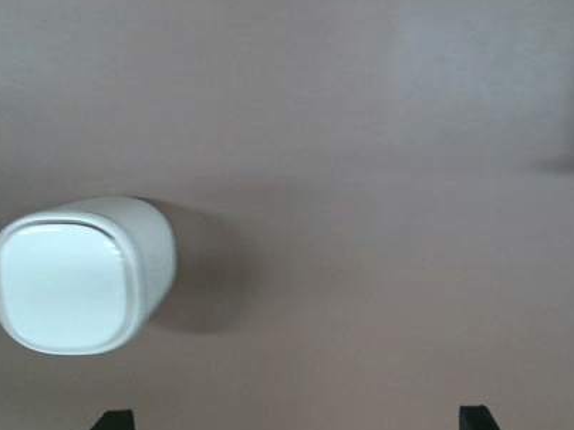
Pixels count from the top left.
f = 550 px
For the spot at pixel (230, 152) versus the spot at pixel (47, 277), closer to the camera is the spot at pixel (47, 277).
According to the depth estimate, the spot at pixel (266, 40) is 56 cm from the camera.
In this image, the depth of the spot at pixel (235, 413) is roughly 65 cm.
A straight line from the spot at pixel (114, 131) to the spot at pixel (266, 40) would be 19 cm long.
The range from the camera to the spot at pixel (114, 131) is 60 cm.
